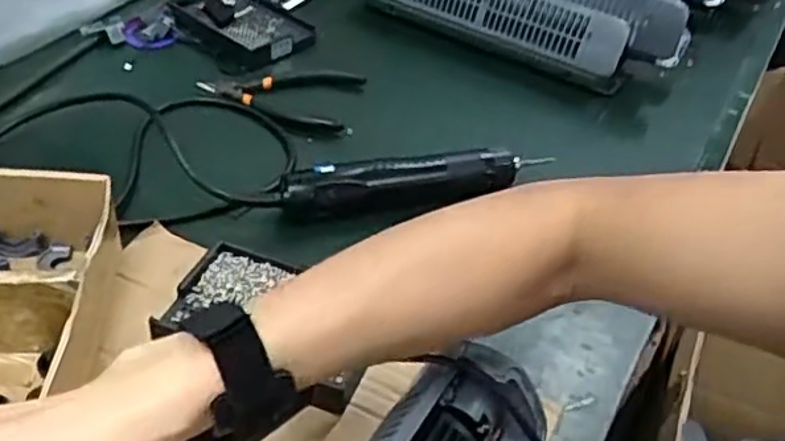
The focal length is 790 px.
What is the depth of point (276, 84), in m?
0.77
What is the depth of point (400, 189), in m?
0.64
